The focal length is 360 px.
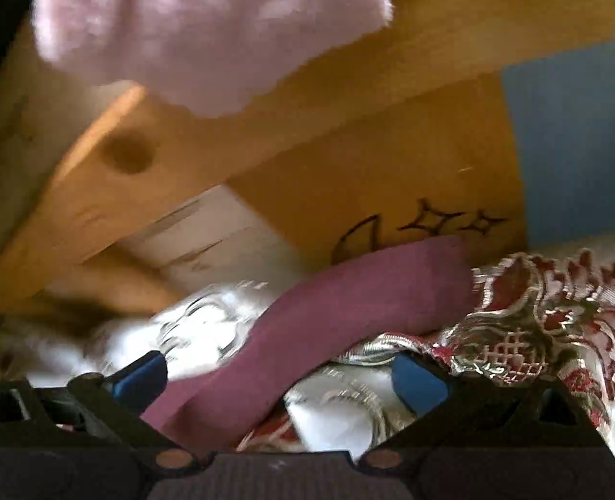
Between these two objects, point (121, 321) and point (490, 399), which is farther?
point (121, 321)

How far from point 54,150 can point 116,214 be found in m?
0.048

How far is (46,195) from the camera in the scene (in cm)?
13.5

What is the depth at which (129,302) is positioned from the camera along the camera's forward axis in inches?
9.32

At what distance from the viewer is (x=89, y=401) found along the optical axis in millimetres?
67

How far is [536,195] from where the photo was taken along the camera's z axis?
0.133m

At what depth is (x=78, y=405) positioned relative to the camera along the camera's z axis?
2.58 inches

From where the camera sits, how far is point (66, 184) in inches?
4.96

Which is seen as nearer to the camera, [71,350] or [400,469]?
[400,469]

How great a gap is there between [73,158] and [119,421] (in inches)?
4.35

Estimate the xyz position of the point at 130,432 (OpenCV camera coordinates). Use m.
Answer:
(-0.035, 0.036, 0.058)

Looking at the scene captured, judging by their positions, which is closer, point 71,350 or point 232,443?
point 232,443

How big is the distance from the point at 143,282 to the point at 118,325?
8.1 cm

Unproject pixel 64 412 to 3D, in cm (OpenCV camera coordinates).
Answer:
(-6.0, 4.0, 6.8)

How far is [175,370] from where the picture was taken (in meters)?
0.232

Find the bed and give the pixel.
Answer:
[397,184]

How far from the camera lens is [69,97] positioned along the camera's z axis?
0.392 ft

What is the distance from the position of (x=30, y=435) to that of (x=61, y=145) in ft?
0.449
